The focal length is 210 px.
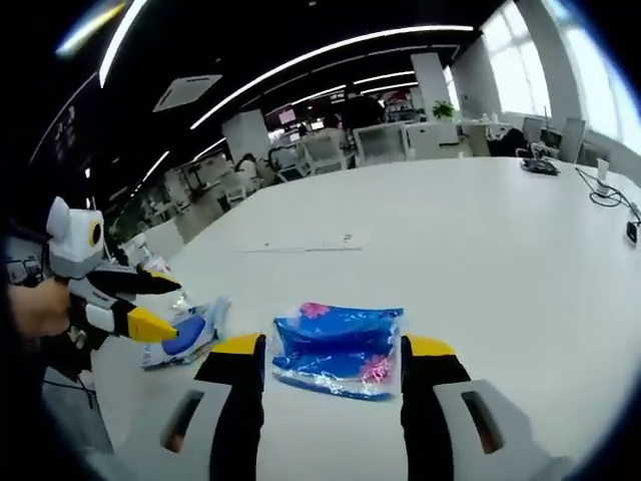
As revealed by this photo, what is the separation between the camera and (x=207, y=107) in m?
3.522

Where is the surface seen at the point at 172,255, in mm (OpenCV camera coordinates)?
(-1574, 106, 1688)

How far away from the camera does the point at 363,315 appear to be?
23.6 cm

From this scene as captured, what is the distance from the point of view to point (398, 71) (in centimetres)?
386.2

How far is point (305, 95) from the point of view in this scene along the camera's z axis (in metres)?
4.454

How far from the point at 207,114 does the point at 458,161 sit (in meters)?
5.302

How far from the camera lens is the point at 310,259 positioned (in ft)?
1.250

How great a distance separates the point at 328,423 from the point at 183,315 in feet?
1.098

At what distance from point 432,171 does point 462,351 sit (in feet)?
1.981

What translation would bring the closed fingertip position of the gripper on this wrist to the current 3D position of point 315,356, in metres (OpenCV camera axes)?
(-0.026, 0.060, 0.069)

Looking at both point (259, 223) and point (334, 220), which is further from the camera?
point (259, 223)

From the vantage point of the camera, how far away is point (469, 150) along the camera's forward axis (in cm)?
331.5

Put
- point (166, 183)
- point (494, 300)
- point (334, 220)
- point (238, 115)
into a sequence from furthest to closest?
point (238, 115), point (166, 183), point (334, 220), point (494, 300)

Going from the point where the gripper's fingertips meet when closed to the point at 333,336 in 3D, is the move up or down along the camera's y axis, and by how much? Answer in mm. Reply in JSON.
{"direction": "down", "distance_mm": 35}

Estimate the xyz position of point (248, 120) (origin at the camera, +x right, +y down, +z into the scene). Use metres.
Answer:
(-2.162, -3.297, 4.636)

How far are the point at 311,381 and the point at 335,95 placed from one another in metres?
3.461

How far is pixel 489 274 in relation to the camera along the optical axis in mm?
223

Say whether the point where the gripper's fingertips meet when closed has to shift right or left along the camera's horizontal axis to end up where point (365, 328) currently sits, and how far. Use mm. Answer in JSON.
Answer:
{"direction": "right", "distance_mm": 21}

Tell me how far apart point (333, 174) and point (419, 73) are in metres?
5.173

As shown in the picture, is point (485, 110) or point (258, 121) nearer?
point (485, 110)

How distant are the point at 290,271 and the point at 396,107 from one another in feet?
18.731

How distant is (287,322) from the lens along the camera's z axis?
0.729 feet

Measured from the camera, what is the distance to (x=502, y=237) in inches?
10.44

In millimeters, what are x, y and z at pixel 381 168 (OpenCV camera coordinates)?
(201, -297, 777)

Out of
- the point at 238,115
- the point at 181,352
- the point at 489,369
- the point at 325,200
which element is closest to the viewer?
the point at 489,369

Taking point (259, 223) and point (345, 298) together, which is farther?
point (259, 223)

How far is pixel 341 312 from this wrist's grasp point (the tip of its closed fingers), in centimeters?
12.2
